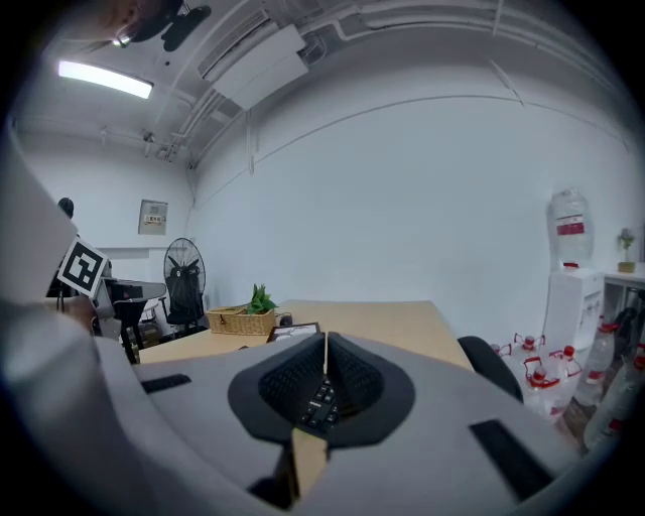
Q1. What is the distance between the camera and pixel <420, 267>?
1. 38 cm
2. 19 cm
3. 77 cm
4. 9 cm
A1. 3

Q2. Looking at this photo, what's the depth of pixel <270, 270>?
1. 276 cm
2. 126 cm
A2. 2

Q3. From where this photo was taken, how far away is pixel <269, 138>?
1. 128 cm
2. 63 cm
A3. 1

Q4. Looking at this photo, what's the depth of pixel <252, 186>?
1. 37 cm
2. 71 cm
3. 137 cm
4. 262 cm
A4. 3

